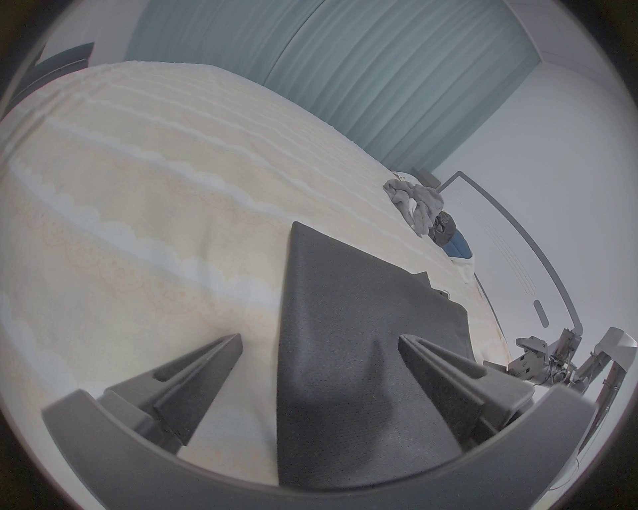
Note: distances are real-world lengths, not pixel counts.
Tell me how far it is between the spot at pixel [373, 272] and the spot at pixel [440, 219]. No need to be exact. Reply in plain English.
roughly 577 mm
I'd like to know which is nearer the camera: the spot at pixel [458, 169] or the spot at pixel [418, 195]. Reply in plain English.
Going with the spot at pixel [418, 195].
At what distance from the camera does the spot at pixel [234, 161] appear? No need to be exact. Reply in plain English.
Maybe 156 mm.
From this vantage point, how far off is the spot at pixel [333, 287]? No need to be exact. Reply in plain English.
The depth is 121 mm.
